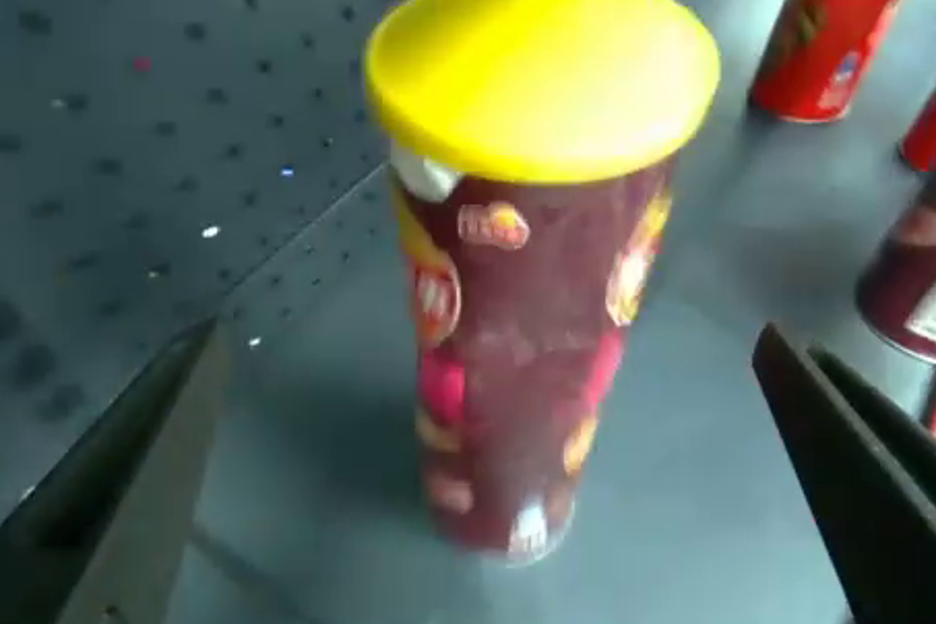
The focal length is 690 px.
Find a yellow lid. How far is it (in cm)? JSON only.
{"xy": [542, 85], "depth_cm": 13.0}
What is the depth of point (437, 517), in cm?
28.4
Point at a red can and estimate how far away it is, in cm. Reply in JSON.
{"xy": [831, 27], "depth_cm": 41.5}
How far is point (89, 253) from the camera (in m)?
0.26
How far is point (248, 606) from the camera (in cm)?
28.4
